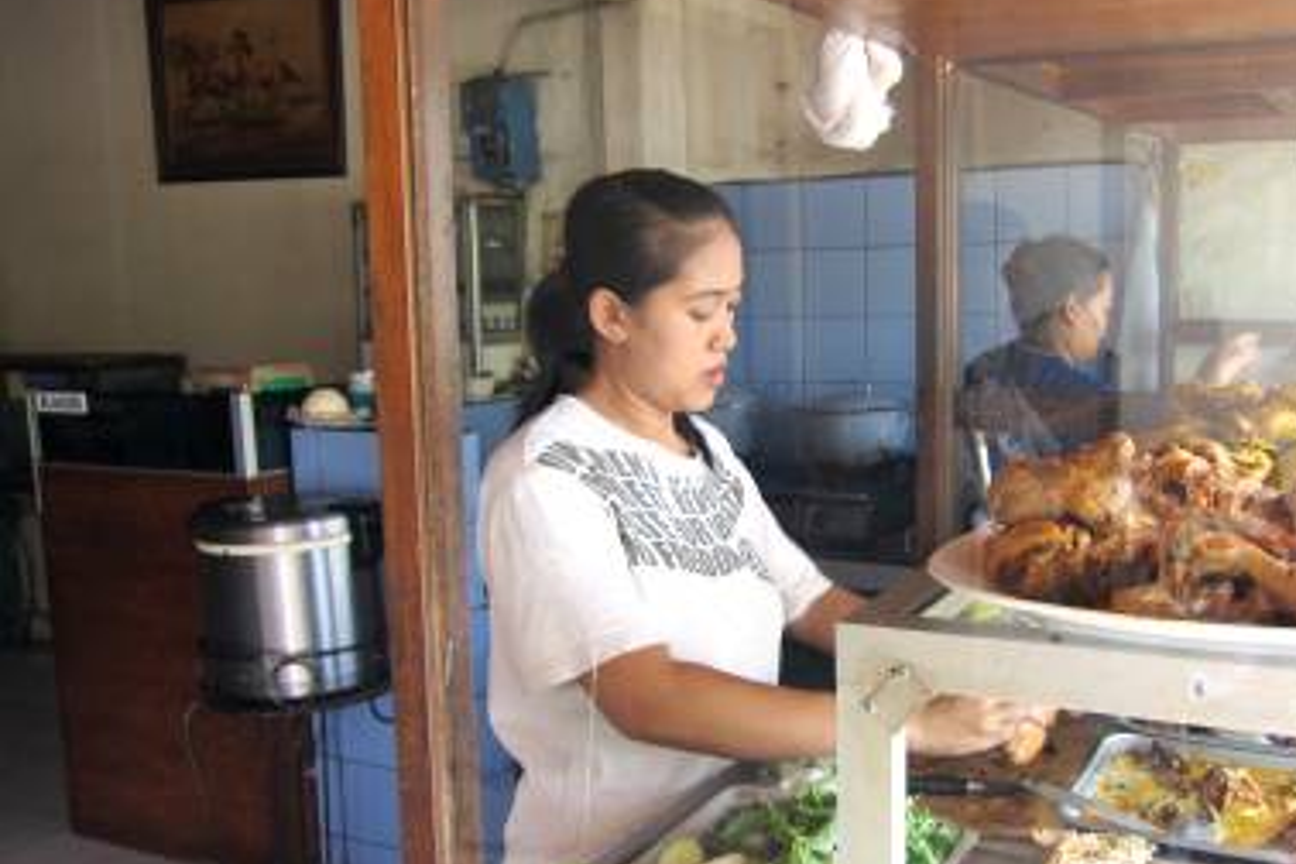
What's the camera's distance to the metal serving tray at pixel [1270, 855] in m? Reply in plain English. Looks like 1.5 meters.
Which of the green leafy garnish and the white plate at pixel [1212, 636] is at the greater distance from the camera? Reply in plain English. The more distant is the green leafy garnish.
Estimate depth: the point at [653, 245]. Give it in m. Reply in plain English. I'd say 1.7 meters.
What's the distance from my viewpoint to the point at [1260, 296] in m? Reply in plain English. It's 2.0 meters away.
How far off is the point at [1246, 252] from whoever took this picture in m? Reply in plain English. Close to 2.0 meters.
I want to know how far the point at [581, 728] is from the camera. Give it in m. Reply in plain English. That's 1.7 meters.
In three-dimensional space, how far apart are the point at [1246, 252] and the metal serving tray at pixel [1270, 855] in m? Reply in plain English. It's about 0.7 meters.
